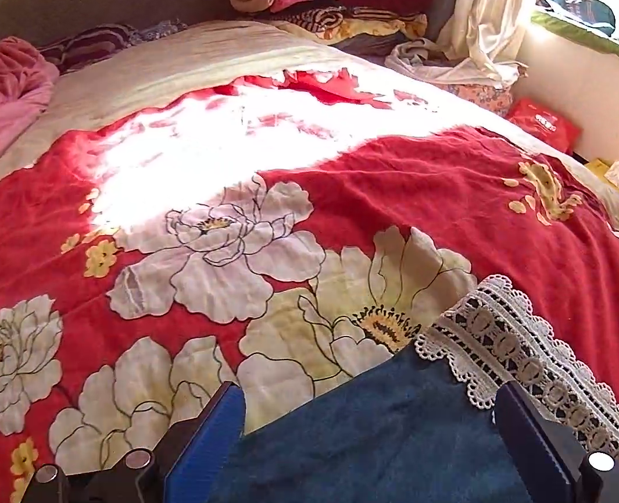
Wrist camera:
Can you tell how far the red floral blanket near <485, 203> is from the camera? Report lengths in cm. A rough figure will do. Approximately 27 cm.
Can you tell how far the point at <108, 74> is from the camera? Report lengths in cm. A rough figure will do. Approximately 87 cm.
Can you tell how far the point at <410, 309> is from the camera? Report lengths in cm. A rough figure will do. Approximately 22 cm.
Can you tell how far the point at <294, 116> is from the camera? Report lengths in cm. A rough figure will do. Approximately 41 cm.
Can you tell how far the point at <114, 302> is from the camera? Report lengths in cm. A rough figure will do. Approximately 21 cm.
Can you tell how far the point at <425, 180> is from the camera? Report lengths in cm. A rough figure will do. Approximately 29 cm.
